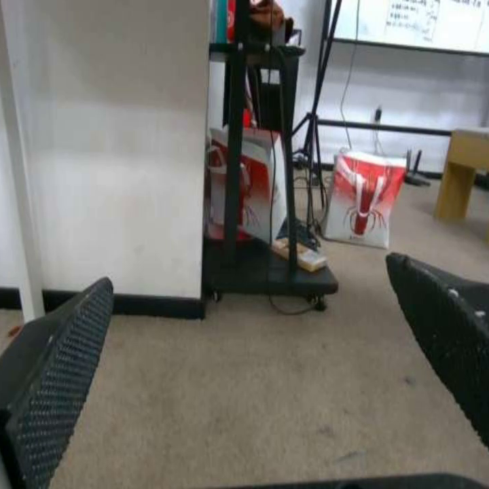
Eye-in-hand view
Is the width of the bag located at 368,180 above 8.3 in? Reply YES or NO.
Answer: YES
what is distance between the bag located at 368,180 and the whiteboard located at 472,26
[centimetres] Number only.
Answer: 189.7
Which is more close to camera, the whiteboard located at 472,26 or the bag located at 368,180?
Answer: bag
